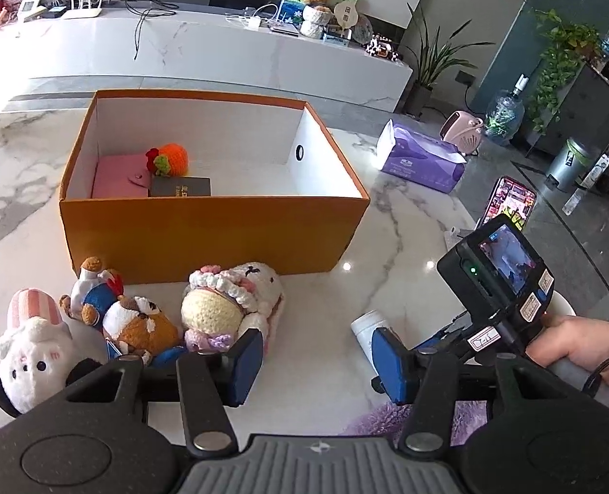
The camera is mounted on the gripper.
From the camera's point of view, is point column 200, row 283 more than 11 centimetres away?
yes
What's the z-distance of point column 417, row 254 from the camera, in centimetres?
46.5 centimetres
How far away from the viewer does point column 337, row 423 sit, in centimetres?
27.7 centimetres
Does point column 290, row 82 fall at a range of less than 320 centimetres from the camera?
yes
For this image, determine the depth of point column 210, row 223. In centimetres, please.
28.9 centimetres
